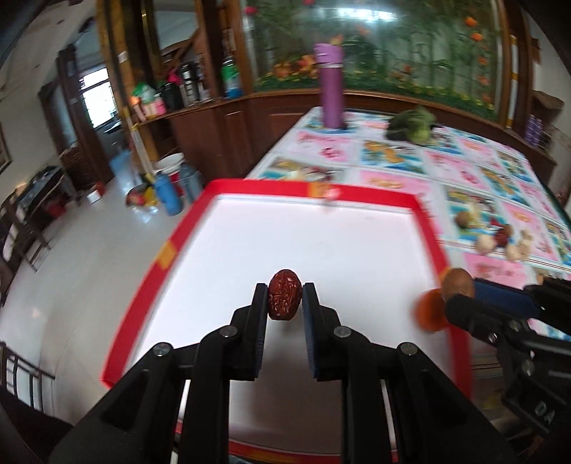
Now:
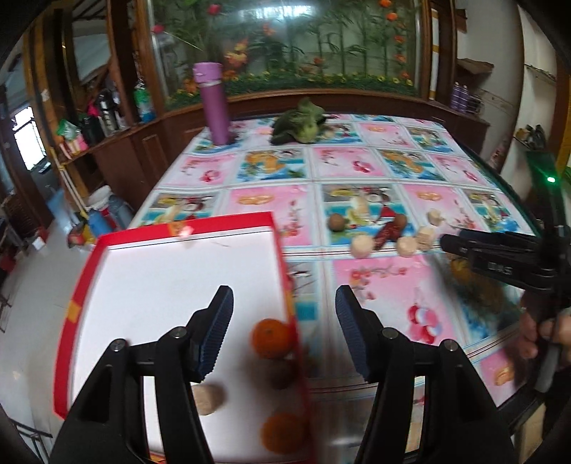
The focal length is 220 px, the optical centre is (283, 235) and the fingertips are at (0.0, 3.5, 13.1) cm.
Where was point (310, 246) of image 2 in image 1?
[443, 235]
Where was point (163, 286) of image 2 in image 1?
[301, 244]
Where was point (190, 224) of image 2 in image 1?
[338, 187]
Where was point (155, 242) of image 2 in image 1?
[284, 199]
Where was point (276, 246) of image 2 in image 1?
[424, 228]
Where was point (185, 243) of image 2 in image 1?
[321, 207]
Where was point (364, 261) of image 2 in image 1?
[483, 258]
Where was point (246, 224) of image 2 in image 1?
[392, 202]
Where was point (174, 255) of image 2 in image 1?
[309, 215]
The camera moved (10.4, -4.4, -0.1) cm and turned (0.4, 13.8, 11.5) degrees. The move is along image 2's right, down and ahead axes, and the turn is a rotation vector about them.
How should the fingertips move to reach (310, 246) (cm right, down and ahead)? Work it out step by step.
Match in image 1: (443, 235)
Lens distortion: too large to triangulate
Depth ~ 25.7 cm
Right of the camera = (x - centre x) * depth / focal length = (310 - 283) * 25.7 / 220 = 3.2 cm
Down from the camera = (y - centre y) * depth / focal length = (246 - 235) * 25.7 / 220 = 1.3 cm
Offset = (right, down, depth) - fingertips = (3.2, 1.3, 25.7) - (0.0, 3.5, 13.1) = (3.2, -2.2, 12.6) cm
Would closing now pinch that exact spot? no
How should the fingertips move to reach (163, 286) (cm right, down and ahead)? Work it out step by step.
Match in image 1: (301, 244)
Lens distortion: too large to triangulate
Depth ~ 21.8 cm
Right of the camera ~ -13.5 cm
Down from the camera ~ 5.7 cm
Offset = (right, down, depth) - fingertips = (-13.5, 5.7, 21.8) - (0.0, 3.5, 13.1) = (-13.5, 2.2, 8.7) cm
Would closing now pinch that exact spot? no
